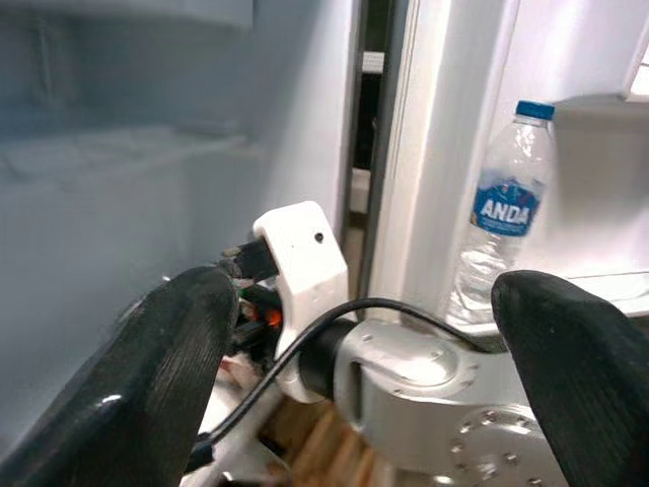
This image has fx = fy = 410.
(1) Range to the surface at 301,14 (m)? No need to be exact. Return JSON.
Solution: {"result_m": 0.34}
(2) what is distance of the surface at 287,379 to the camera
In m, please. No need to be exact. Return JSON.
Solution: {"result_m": 0.24}
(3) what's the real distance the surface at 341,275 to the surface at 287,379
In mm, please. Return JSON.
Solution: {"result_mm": 69}
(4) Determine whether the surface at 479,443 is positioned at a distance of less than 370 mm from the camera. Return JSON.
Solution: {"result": true}
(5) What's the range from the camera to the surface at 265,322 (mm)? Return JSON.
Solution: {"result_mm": 247}
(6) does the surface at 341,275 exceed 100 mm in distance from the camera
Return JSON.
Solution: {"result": true}
